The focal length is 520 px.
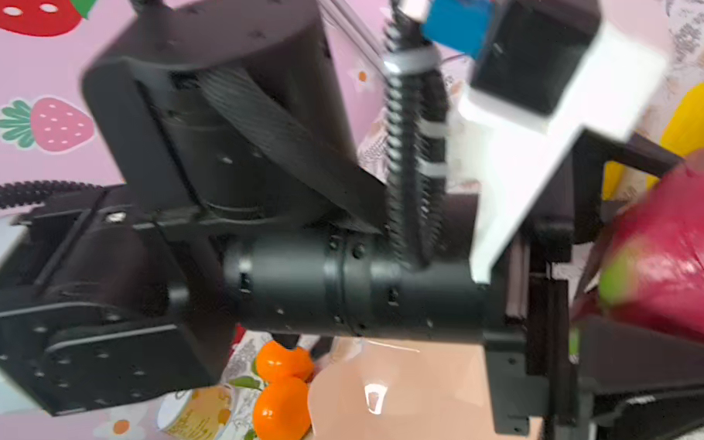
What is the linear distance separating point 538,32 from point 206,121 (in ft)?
0.30

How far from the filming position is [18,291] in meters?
0.20

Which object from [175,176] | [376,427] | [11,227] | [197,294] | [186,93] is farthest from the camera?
[376,427]

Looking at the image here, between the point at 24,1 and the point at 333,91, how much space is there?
72.4 centimetres

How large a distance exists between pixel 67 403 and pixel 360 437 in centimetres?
31.6

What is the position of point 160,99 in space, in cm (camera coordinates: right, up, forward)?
(-4.7, 3.0, 15.1)

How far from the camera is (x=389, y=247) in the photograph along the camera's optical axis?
179mm

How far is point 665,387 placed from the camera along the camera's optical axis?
0.15 metres

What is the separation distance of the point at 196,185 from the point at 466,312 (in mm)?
92

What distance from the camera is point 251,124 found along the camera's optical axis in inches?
5.73

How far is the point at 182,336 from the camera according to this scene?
0.18m

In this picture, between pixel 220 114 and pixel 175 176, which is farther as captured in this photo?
pixel 175 176

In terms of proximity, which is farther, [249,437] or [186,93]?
[249,437]

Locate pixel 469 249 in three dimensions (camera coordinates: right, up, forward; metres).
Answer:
(0.040, -0.009, 0.169)

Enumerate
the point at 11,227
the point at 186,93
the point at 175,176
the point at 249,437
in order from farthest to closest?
the point at 249,437
the point at 11,227
the point at 175,176
the point at 186,93

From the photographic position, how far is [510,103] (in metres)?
0.13

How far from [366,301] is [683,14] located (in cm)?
52.7

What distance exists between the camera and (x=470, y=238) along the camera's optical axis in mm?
170

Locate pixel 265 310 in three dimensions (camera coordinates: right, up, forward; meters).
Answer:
(-0.027, -0.029, 0.193)

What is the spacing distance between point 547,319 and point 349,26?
87.9 cm

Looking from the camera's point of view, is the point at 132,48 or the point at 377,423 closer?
the point at 132,48

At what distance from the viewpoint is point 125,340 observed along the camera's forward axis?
18.7 centimetres

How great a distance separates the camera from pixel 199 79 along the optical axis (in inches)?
5.62
